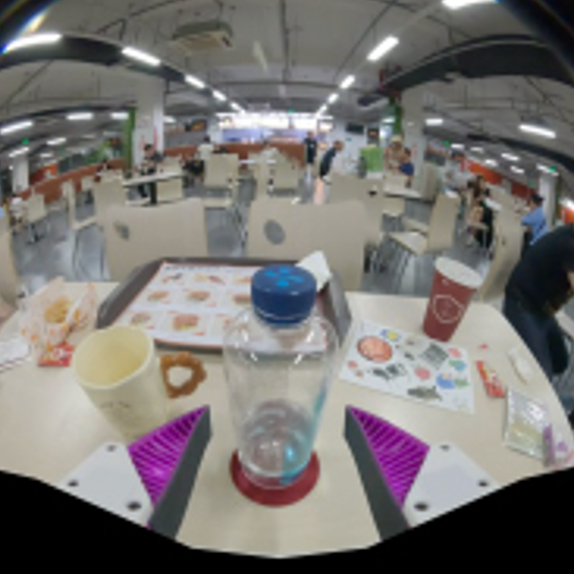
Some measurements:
Looking at this photo, would you say the red paper cup is nearer to the camera than pixel (98, 290)? Yes or no?

yes

how far is the red coaster at (277, 494) from pixel (312, 403) in real life
I need it in mm. Reply in plain English.

About 149 mm, straight-line.

please estimate depth for pixel (472, 189)
I need it in mm. Reply in plain English.

Close to 3752 mm.

At which pixel can you see a pale yellow cup, and how far away, in mm?

(120, 371), 258 mm

Looking at this photo, what's the depth of pixel (152, 399), in mm? Reply in plain English.

About 225 mm from the camera.

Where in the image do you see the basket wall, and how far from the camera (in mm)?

This photo doesn't show any basket wall.

